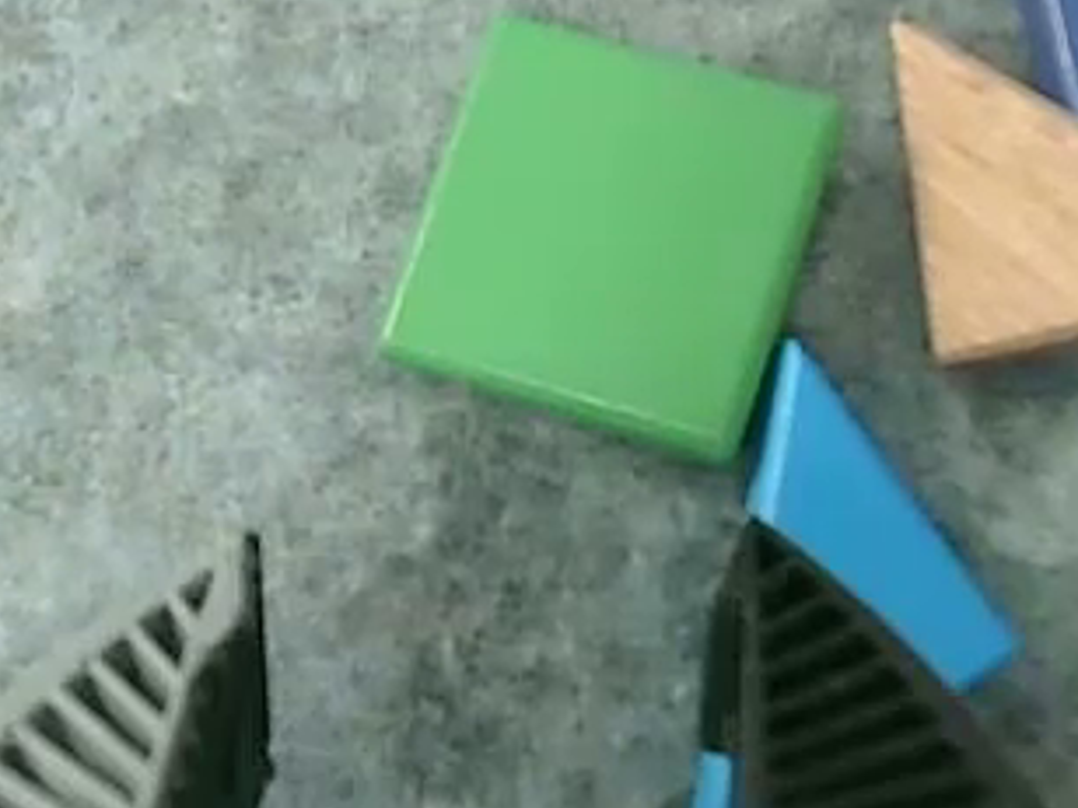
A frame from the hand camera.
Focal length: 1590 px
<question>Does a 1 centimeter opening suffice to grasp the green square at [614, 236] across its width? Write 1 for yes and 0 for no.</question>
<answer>0</answer>
